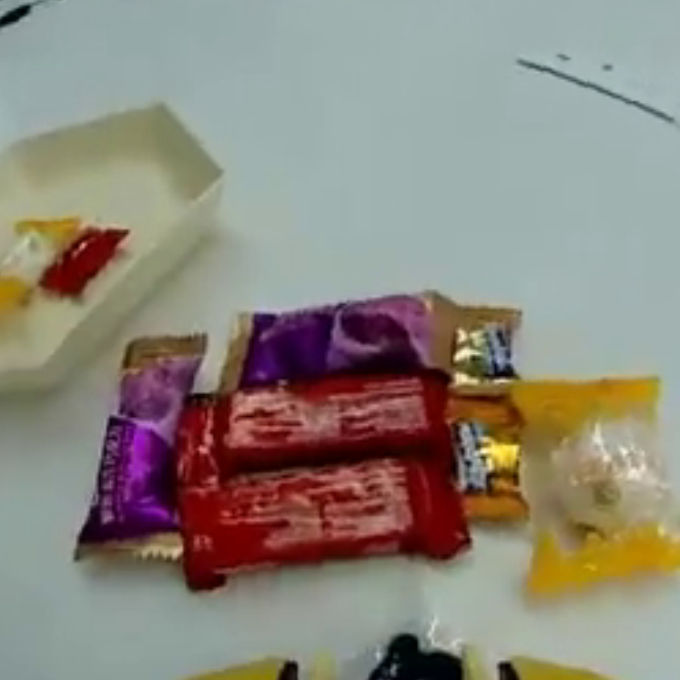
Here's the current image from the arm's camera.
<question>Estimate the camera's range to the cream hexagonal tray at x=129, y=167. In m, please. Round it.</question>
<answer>~0.29 m.</answer>
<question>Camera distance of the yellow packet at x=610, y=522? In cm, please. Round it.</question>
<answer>~16 cm.</answer>
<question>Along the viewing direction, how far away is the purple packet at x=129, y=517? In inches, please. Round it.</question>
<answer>~6 in.</answer>
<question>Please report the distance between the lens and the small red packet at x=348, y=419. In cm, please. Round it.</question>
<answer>~18 cm.</answer>
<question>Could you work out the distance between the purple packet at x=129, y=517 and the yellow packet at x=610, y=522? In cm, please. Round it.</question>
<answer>~14 cm.</answer>
